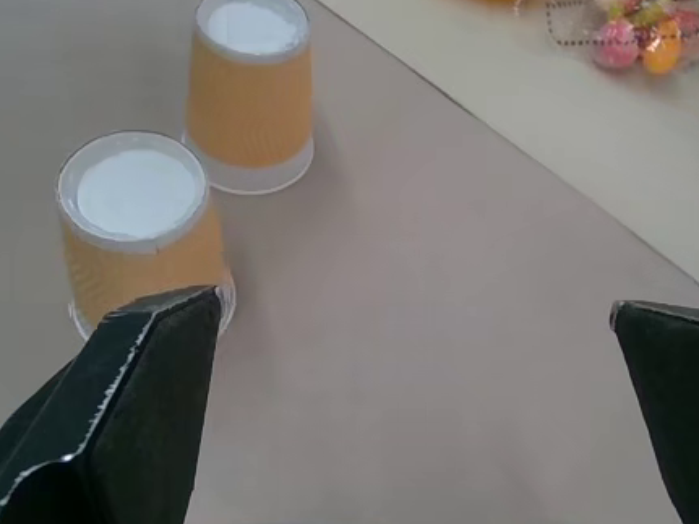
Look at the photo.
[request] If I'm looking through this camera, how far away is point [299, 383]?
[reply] Approximately 29.5 centimetres
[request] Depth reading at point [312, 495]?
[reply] Approximately 26.7 centimetres
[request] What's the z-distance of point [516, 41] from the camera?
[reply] Approximately 47.2 centimetres
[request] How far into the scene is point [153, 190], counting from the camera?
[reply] Approximately 24.1 centimetres
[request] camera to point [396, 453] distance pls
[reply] Approximately 28.3 centimetres
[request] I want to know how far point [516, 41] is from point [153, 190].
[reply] Approximately 33.3 centimetres
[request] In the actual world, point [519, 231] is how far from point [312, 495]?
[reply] Approximately 19.2 centimetres
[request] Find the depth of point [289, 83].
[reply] Approximately 30.9 centimetres
